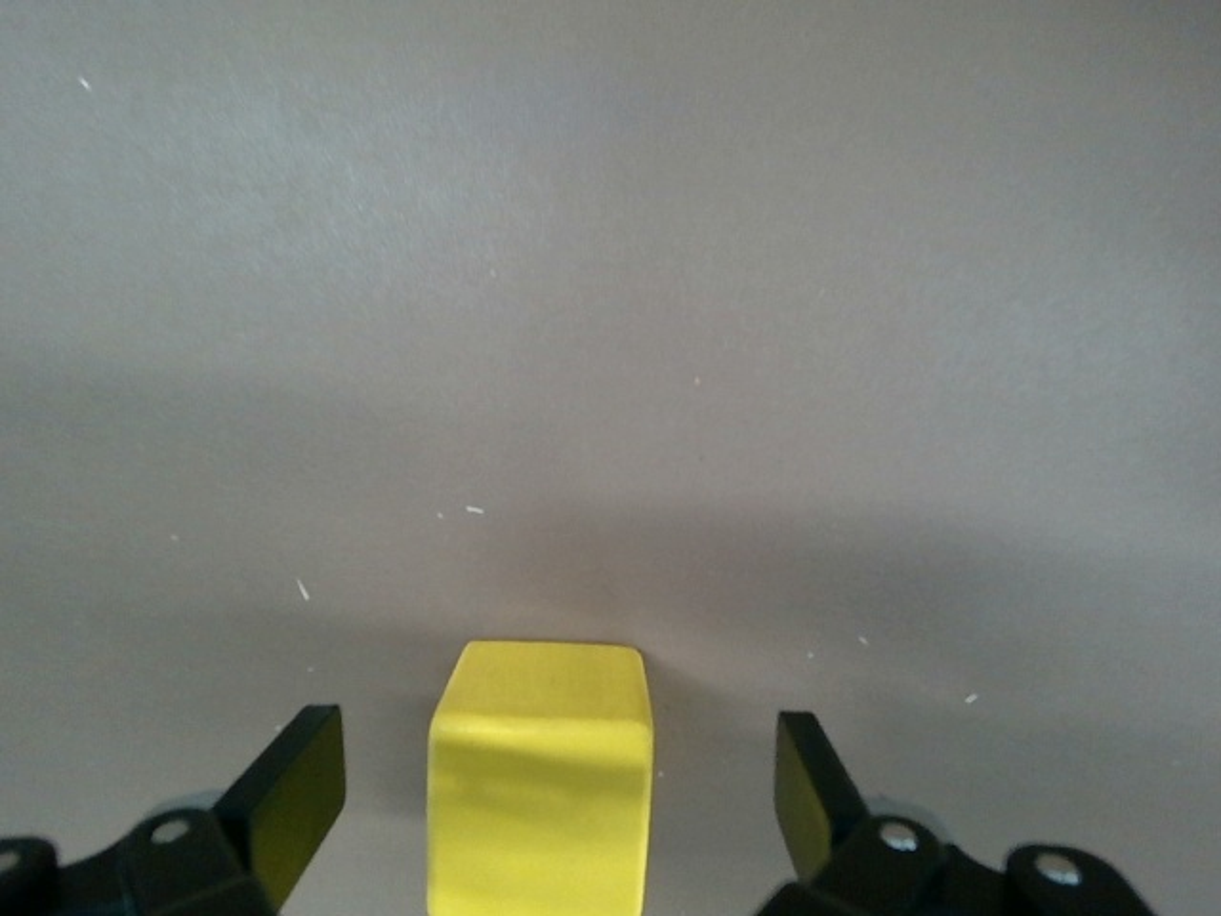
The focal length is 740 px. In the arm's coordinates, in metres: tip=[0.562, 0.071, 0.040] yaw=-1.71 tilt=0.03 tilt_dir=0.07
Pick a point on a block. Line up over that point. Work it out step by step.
Block: at (540, 735)
Where the gripper would land: (566, 726)
Offset right in the image ≈ -0.006 m
Offset up in the image ≈ -0.001 m
Image right, in the arm's axes = (cos(yaw), sin(yaw)) = (cos(-1.71), sin(-1.71)) = (-0.139, -0.990)
Image up, in the arm's axes = (-sin(yaw), cos(yaw)) = (0.990, -0.139)
Move = offset right * image right + offset up * image up = -0.006 * (-0.139, -0.990) + (-0.001) * (0.990, -0.139) = (0.000, 0.006) m
Target = tip + move = (0.562, 0.071) + (0.000, 0.006) = (0.562, 0.077) m
Length of the move = sqrt(0.000^2 + 0.006^2) = 0.006 m
Lined up to begin with (within 0.02 m)? 0.006 < 0.02, so yes
